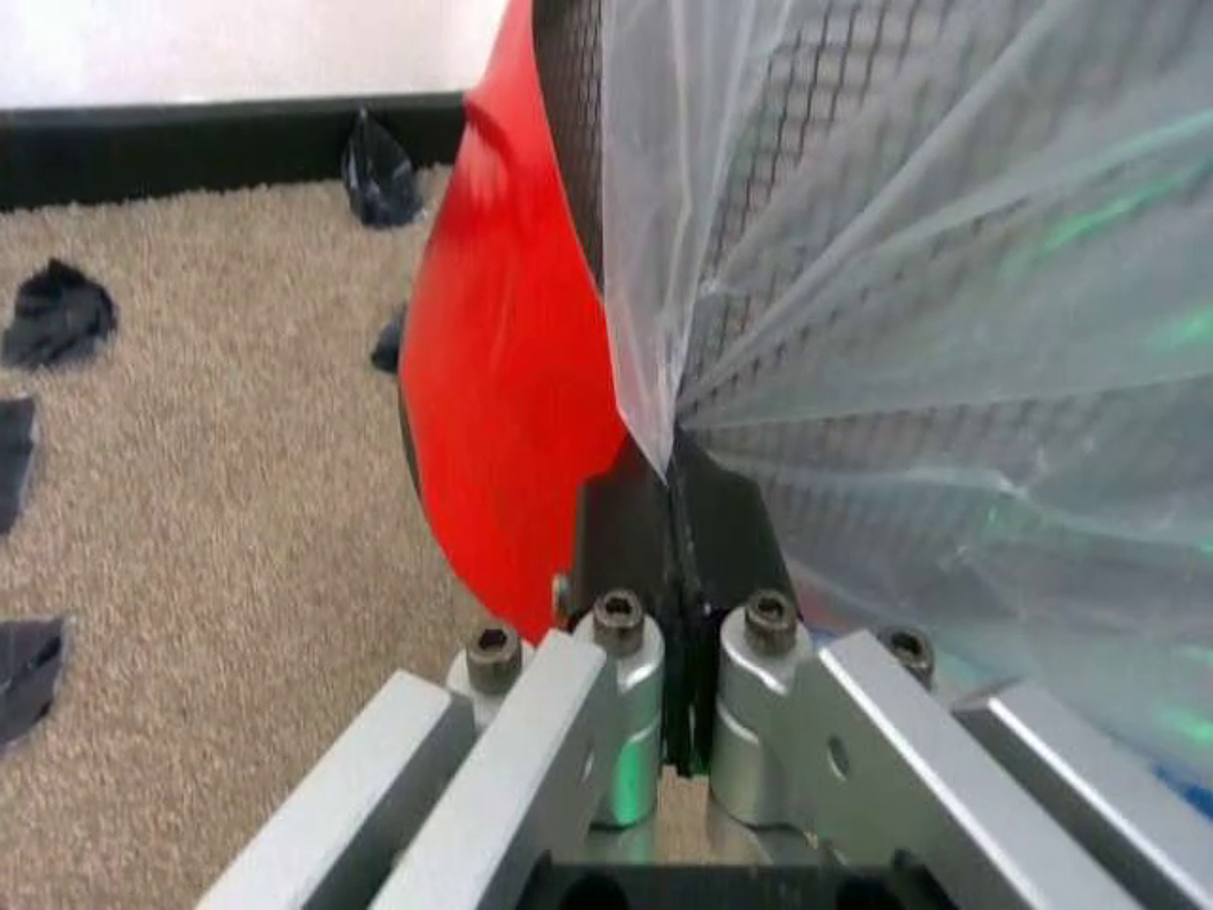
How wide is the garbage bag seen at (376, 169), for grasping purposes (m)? 0.047 m
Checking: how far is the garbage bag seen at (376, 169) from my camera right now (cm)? 45.4 cm
